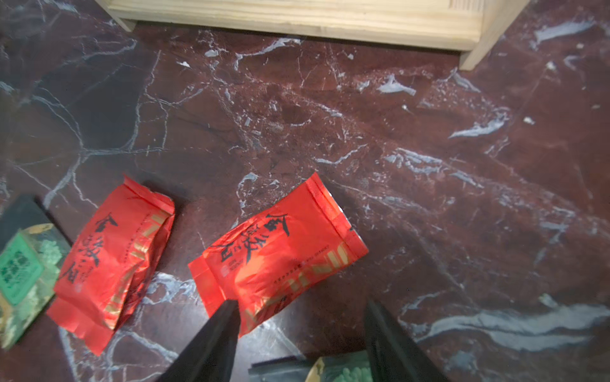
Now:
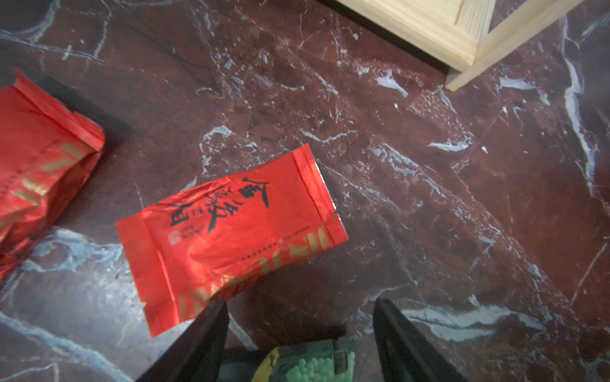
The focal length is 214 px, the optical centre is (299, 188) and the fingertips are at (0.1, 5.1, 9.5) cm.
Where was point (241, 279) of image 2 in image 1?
[277, 299]
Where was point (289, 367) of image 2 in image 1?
[335, 376]
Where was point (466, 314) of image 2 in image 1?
[540, 318]
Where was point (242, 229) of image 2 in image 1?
[271, 257]
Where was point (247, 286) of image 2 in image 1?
[287, 303]
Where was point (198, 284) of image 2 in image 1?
[245, 305]
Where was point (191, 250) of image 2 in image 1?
[237, 278]
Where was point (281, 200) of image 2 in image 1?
[299, 227]
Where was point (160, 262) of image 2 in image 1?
[220, 290]
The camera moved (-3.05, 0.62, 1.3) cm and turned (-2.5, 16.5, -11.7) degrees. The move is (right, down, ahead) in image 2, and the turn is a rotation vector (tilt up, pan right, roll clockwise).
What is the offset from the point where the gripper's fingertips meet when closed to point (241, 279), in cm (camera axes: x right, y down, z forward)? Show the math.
Match in image 1: (277, 299)
Lens distortion: small
Corrected for the turn = (277, 299) rotated by (2.5, -16.5, 11.7) degrees = (189, 283)
Parallax in x = 189 − 241 = -52 px
Pixels from centre = 189 − 299 = -110 px
Depth = (focal length × move right − pixels from centre × move ahead) / parallax = (214 × (-3.05) − (-110) × 1.3) / (-52) = (-652.7 − (-143)) / (-52) = -509.7 / (-52) = 9.8 cm
Right of the camera ≈ -2.7 cm
Down from the camera ≈ 3.9 cm
From the fingertips = (right, down, depth) − fingertips = (-2.7, 3.9, 9.8) − (0.1, 5.1, 9.5) = (-2.8, -1.2, 0.3) cm
Between the fingers? maybe
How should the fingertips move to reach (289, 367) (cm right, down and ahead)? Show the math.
Match in image 1: (335, 376)
Lens distortion: small
Corrected for the turn = (335, 376) rotated by (2.5, -16.5, 11.7) degrees = (236, 360)
Parallax in x = 236 − 289 = -53 px
Pixels from centre = 236 − 299 = -63 px
Depth = (focal length × move right − pixels from centre × move ahead) / parallax = (214 × (-3.05) − (-63) × 1.3) / (-53) = (-652.7 − (-81.9)) / (-53) = -570.8 / (-53) = 10.8 cm
Right of the camera ≈ -0.5 cm
Down from the camera ≈ 8.5 cm
From the fingertips = (right, down, depth) − fingertips = (-0.5, 8.5, 10.8) − (0.1, 5.1, 9.5) = (-0.6, 3.4, 1.3) cm
Between the fingers? no
